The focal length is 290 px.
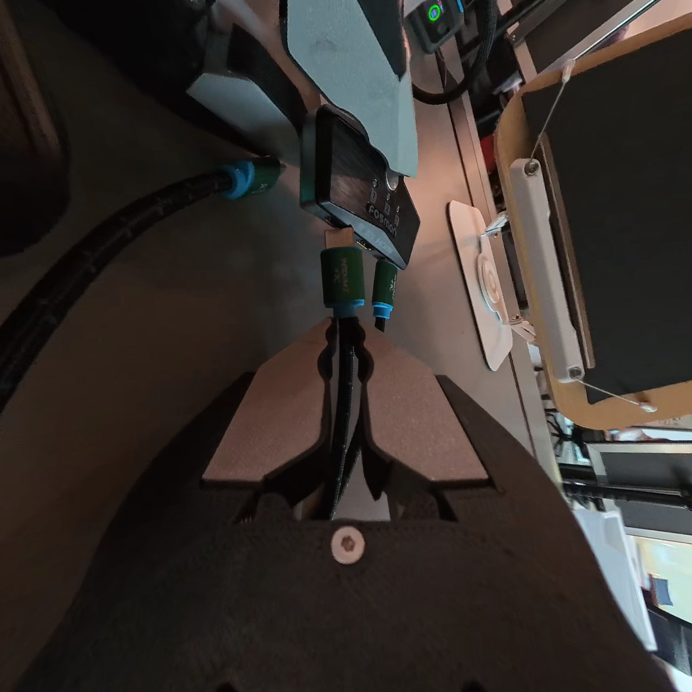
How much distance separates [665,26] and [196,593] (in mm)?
448

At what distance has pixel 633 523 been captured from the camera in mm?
694

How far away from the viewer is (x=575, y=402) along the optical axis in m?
0.294

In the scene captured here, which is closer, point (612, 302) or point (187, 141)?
point (187, 141)

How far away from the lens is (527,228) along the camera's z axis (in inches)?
10.46

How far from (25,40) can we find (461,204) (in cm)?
40.6

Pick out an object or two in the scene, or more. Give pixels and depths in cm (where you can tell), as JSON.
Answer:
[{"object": "grey tabletop", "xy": [195, 337], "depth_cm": 11.1}, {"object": "black braided cable", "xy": [345, 393]}, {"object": "switch", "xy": [351, 187], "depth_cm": 12.8}]

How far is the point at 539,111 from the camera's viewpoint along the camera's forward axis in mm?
249

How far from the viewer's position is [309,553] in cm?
4.9

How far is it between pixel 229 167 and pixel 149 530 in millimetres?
119

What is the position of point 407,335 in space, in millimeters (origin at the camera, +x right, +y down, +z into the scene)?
(50, -8, 235)

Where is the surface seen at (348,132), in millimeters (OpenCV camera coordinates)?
(1, -90, 122)

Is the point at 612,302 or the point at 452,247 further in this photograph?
the point at 452,247

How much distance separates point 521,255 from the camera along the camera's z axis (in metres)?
0.282

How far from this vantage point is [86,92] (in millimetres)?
98

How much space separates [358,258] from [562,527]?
11.8 centimetres

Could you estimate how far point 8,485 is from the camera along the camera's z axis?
0.236ft

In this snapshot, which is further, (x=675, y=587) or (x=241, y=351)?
(x=675, y=587)
